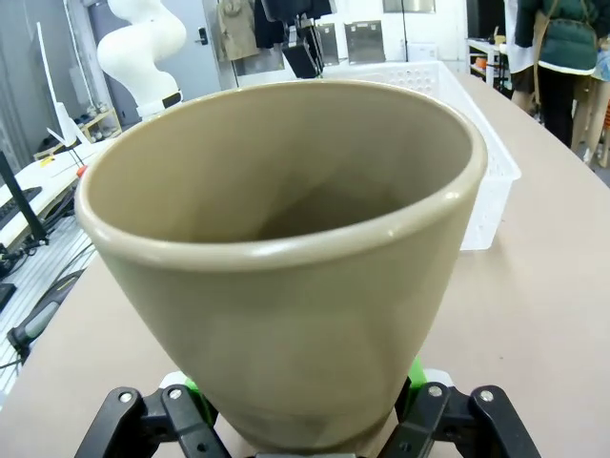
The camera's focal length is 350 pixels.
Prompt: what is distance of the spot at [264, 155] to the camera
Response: Estimated at 12 centimetres.

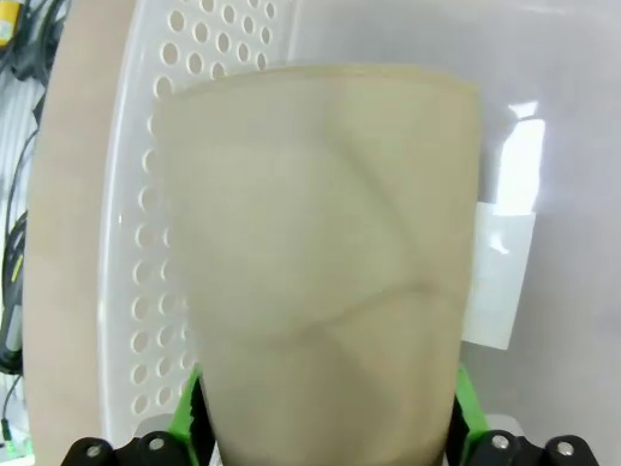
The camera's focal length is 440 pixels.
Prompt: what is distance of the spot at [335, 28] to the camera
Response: Estimated at 18 centimetres.

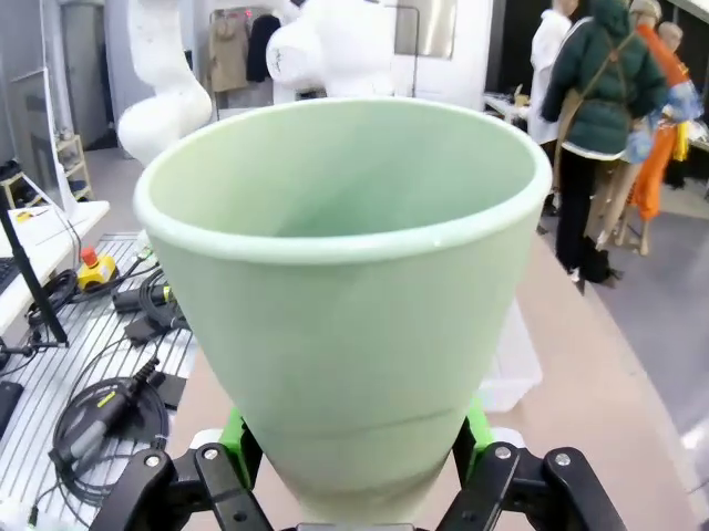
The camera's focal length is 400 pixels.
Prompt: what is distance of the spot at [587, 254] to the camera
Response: Estimated at 202 centimetres.

